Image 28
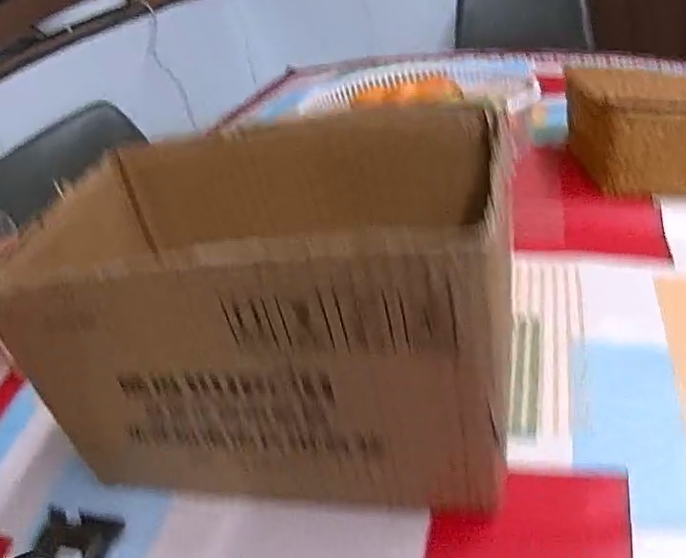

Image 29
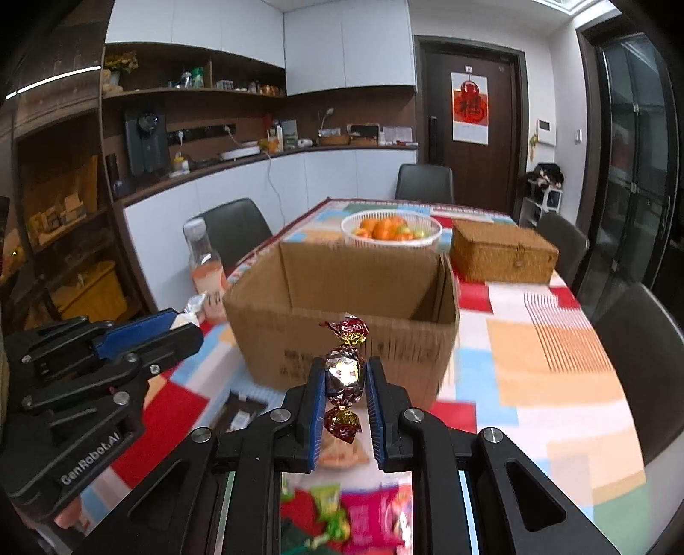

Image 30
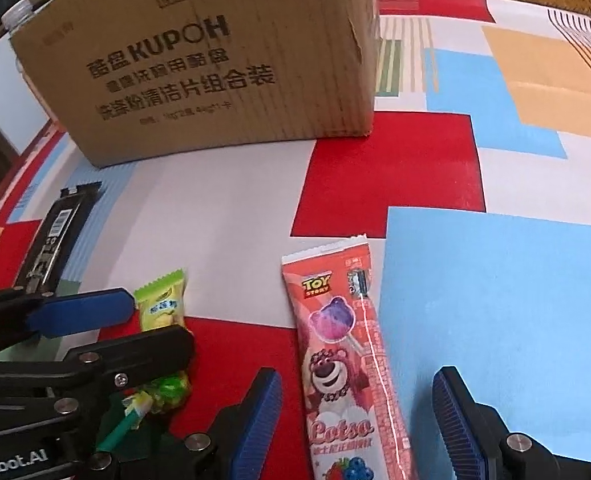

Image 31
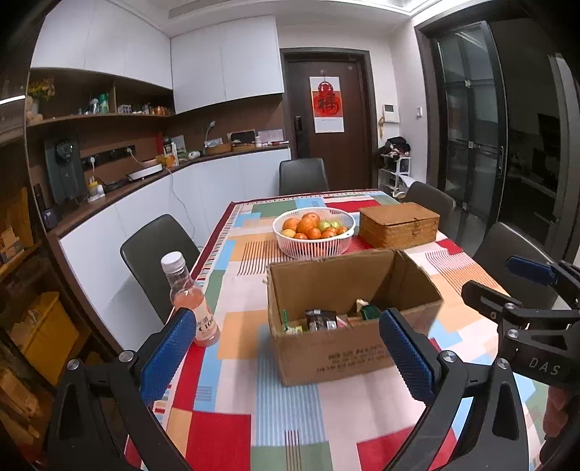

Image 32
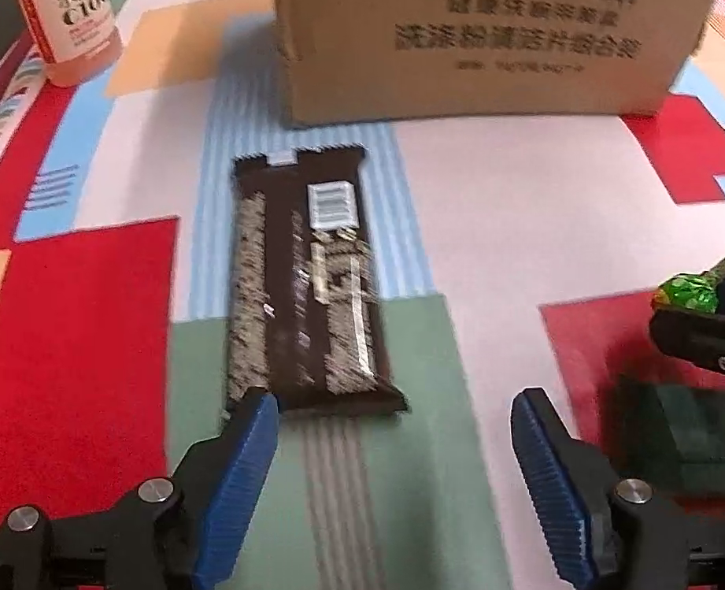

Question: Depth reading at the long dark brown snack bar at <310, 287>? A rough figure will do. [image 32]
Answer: 18 centimeters.

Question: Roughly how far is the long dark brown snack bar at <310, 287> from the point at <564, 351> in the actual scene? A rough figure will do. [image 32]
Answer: 10 centimeters.

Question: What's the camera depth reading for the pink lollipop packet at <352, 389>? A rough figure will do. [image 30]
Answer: 12 centimeters.

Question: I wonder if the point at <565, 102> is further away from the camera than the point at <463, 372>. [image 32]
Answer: Yes.

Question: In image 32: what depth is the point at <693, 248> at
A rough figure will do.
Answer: 21 centimeters.

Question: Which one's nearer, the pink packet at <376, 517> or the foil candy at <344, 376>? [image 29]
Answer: The foil candy.

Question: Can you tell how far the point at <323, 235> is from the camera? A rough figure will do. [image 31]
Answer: 62 centimeters.

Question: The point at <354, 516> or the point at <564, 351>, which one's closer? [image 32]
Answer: The point at <354, 516>.

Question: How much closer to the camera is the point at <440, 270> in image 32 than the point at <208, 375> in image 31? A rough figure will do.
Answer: 14 centimeters.

